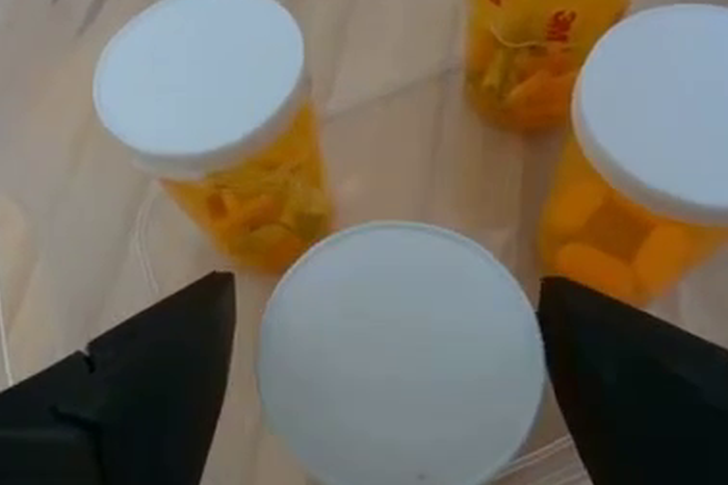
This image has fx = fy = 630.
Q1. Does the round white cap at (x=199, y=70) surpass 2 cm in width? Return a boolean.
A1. true

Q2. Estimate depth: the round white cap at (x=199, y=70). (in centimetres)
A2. 12.3 cm

